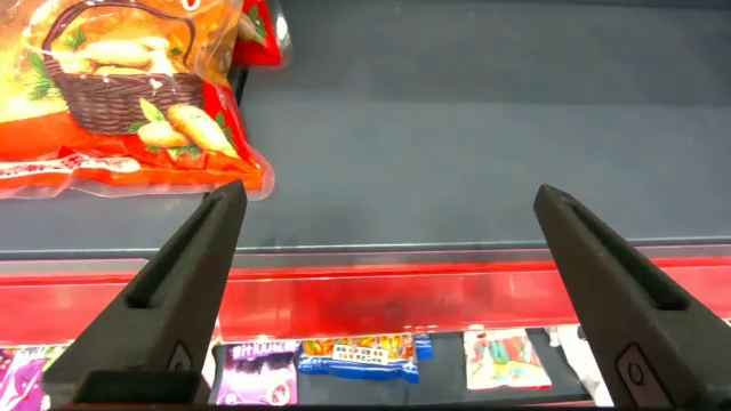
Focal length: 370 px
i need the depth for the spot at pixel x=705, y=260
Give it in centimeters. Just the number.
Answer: 19.7
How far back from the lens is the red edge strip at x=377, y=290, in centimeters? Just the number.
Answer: 18.2
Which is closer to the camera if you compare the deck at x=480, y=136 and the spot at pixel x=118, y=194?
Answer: spot at pixel x=118, y=194
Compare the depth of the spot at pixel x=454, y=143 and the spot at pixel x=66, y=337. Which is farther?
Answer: spot at pixel x=454, y=143
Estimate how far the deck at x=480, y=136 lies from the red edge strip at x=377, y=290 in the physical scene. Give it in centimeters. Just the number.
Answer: 12.9
